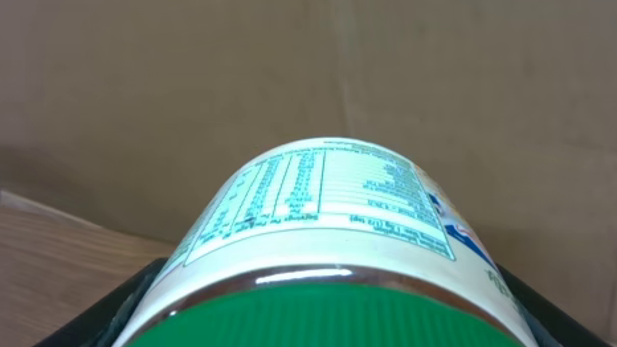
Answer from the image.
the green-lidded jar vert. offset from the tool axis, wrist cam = 3 cm up
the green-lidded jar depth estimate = 6 cm
